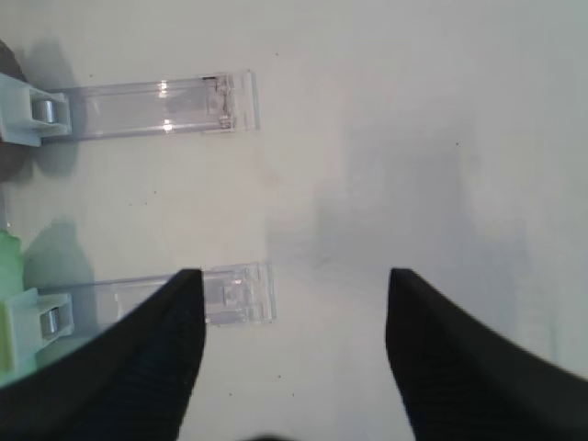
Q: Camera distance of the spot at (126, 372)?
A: 71 millimeters
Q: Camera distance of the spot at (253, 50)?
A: 291 millimeters
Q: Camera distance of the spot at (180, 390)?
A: 102 millimeters
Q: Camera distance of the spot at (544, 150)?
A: 296 millimeters
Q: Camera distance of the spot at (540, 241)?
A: 297 millimeters
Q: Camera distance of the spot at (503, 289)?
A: 297 millimeters
